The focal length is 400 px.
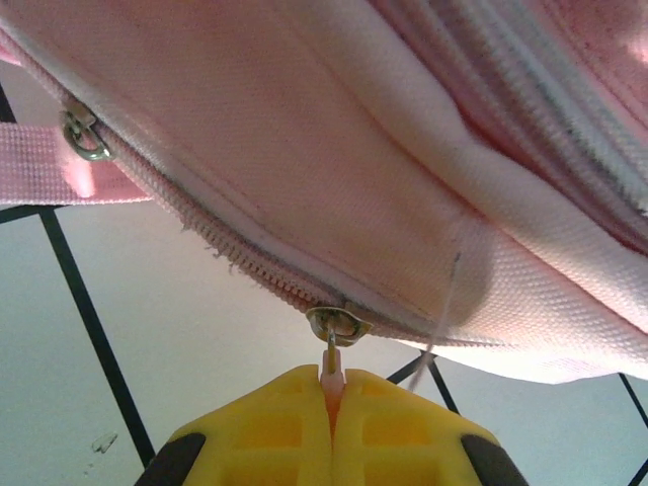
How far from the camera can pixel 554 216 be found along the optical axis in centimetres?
7.2

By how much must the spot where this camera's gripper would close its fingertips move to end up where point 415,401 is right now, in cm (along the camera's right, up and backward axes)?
(1.6, 0.5, 1.9)

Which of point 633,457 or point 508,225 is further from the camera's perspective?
point 633,457

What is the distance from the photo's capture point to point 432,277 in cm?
8.2

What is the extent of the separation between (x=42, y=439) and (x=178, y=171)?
0.081 meters

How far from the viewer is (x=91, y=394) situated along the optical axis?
0.361ft

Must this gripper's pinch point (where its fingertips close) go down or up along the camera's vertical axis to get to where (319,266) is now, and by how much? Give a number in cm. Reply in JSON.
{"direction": "up", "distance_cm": 3.0}

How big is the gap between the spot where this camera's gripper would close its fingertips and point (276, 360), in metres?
0.042

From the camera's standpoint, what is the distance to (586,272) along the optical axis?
2.86 inches

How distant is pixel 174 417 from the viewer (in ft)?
0.382

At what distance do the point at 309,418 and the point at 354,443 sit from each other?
0.034 ft

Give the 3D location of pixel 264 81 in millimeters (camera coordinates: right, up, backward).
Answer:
(-11, 32, -78)

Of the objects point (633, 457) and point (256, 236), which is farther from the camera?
point (633, 457)

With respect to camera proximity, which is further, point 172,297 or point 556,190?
point 172,297

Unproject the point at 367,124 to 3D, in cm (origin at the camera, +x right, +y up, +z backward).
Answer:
(0.9, 2.4, -7.9)

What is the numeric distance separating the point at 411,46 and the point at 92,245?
104mm

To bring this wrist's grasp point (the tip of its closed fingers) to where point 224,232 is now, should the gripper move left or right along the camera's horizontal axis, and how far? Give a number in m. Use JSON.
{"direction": "left", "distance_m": 0.022}

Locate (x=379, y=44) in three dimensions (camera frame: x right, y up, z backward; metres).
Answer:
(0.010, 0.036, -0.072)

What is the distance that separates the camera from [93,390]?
0.110 meters

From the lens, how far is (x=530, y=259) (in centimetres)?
7.6

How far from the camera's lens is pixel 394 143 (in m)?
0.079

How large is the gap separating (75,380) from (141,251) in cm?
4.0

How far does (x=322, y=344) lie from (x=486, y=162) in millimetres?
87

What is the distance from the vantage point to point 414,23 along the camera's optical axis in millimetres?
71

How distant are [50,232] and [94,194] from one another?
0.017 metres

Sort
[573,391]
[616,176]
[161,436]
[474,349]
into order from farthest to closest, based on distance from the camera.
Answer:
[573,391]
[161,436]
[474,349]
[616,176]

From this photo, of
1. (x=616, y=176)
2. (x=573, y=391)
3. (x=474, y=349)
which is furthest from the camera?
(x=573, y=391)
